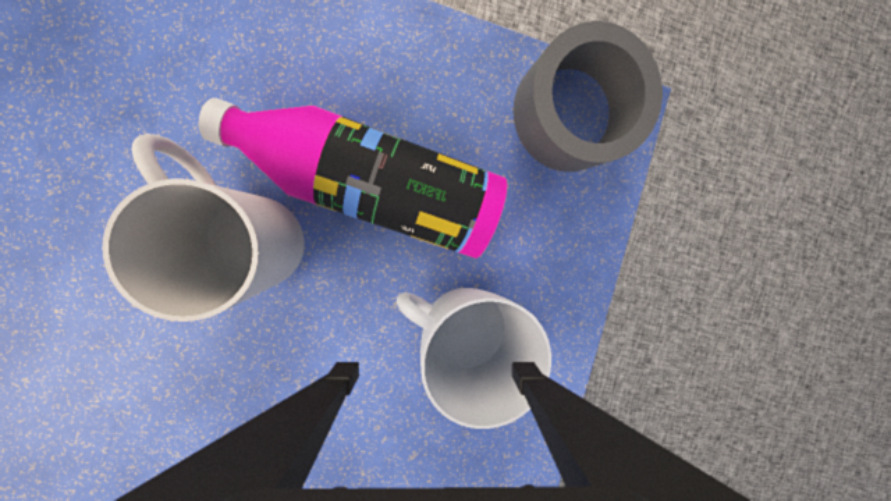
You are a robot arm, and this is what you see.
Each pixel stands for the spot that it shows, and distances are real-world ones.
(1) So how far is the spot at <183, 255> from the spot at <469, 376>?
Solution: Approximately 9.4 inches
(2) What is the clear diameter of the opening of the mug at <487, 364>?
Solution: Approximately 3.3 inches
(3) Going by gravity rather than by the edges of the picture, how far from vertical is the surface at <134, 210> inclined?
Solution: Approximately 0 deg
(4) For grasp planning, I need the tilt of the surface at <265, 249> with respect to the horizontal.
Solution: Approximately 90 deg
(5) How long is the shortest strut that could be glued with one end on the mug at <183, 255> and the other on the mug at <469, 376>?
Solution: Approximately 3.3 inches
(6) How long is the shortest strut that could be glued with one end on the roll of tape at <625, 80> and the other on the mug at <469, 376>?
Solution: Approximately 4.7 inches
